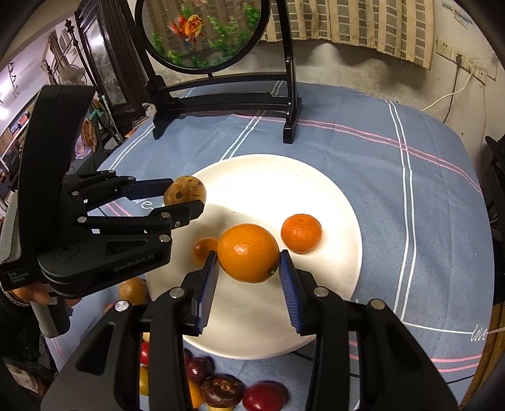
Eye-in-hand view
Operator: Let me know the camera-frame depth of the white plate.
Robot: 269 mm
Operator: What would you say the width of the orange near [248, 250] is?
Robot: 36 mm
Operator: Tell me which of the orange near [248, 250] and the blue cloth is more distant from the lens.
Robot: the blue cloth
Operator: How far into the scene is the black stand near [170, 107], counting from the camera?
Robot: 440 mm
